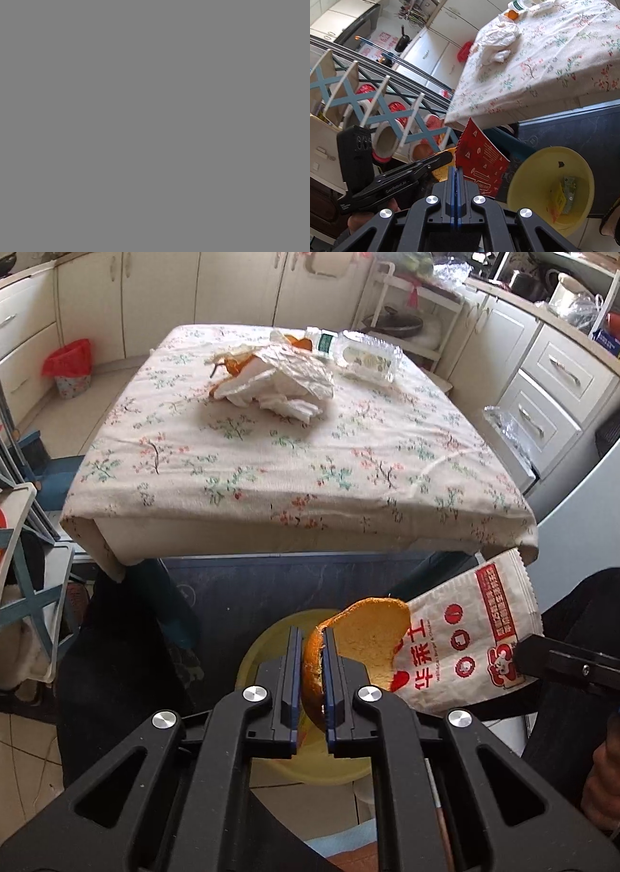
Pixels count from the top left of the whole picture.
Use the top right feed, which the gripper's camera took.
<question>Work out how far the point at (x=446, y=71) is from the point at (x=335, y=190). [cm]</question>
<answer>184.5</answer>
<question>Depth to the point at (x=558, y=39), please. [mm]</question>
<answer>174</answer>
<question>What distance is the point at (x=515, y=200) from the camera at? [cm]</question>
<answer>32.6</answer>
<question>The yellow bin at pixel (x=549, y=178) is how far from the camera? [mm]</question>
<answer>394</answer>
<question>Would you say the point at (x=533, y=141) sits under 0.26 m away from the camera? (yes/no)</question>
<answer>no</answer>
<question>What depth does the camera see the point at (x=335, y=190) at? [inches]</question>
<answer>41.3</answer>
